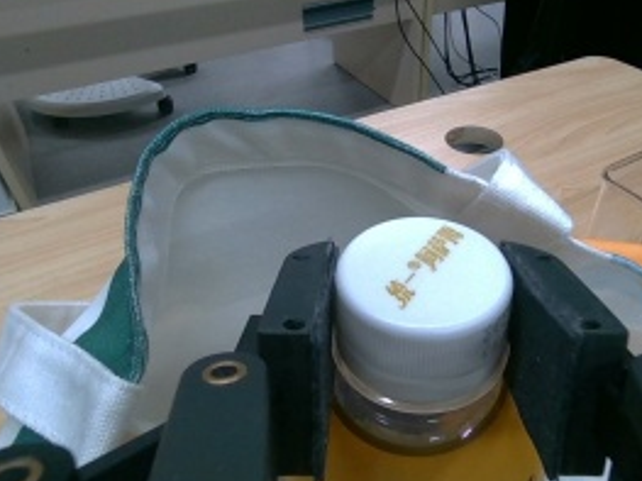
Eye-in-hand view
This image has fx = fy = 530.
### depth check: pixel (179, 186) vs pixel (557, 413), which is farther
pixel (179, 186)

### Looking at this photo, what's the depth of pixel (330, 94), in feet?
approximately 6 feet

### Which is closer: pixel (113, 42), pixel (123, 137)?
pixel (113, 42)

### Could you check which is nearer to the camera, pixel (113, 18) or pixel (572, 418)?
pixel (572, 418)

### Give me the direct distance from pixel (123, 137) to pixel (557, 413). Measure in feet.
approximately 6 feet

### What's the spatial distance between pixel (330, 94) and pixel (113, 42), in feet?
approximately 3 feet

